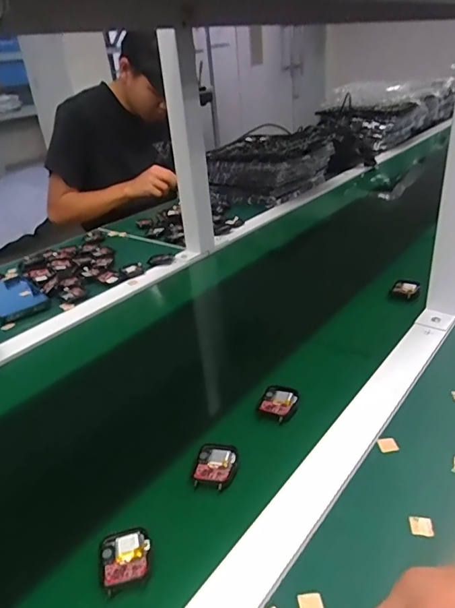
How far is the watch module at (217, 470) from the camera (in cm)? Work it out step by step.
Endpoints: (193, 467), (237, 467)
True size ≈ 3.9 cm
Size in the image = 237 − 193 = 44 px
Focal length ≈ 460 px
Distance = focal length × true size / size in the image = 460 × 3.9 / 44 = 40.8 cm
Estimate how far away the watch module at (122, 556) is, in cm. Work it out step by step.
Endpoints: (142, 528), (109, 593)
True size ≈ 5.4 cm
Size in the image = √((142 − 109)² + (593 − 528)²) = 73 px
Distance = focal length × true size / size in the image = 460 × 5.4 / 73 = 34.0 cm
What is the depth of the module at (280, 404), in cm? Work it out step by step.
Endpoints: (294, 389), (279, 424)
True size ≈ 3.9 cm
Size in the image = √((294 − 279)² + (424 − 389)²) = 38 px
Distance = focal length × true size / size in the image = 460 × 3.9 / 38 = 47.2 cm
